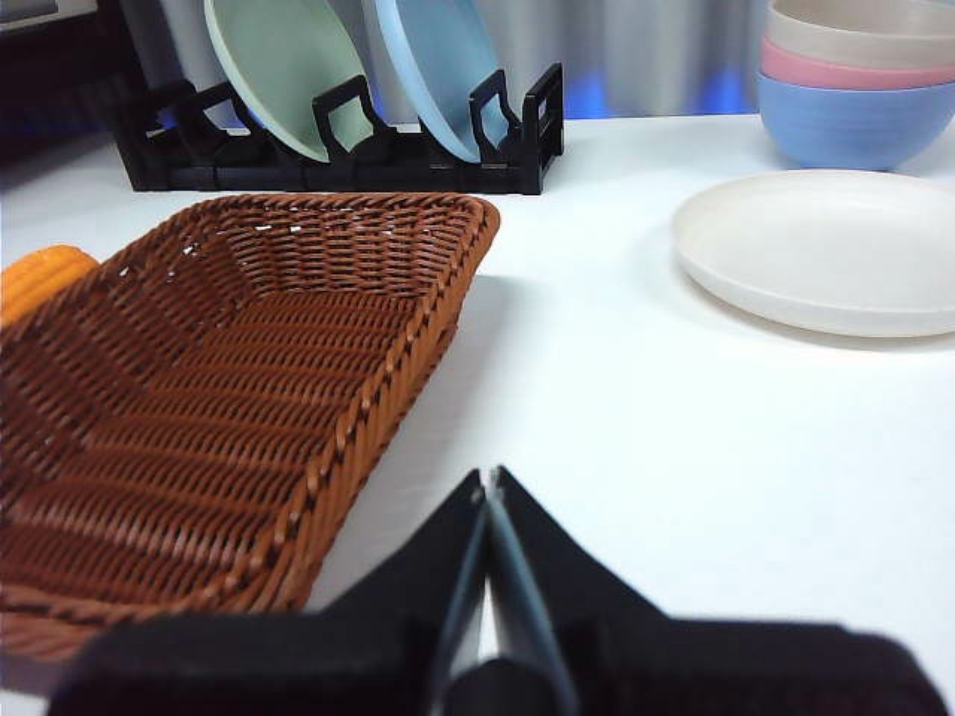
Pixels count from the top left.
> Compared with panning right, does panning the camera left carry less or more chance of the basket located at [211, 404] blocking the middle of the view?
more
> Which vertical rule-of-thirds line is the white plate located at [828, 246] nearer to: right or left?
right
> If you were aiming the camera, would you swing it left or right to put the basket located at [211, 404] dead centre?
left
